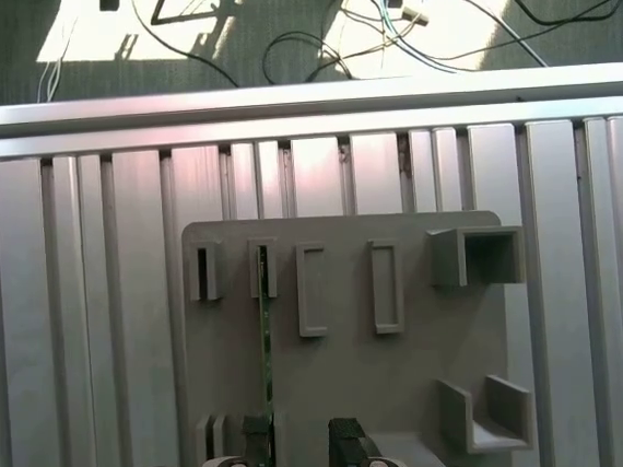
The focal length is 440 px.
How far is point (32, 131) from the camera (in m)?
0.293
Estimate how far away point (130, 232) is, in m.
0.288
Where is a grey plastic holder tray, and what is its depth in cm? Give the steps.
Pixel: (388, 333)
Edges: (179, 376), (507, 362)
Apparent span = sqrt((507 - 179)^2 + (376 - 362)^2) = 328 px
Physical span ≈ 21.3 cm
Distance = focal length * physical span / apparent span = 440 * 21.3 / 328 = 28.6 cm
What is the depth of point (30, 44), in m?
1.134
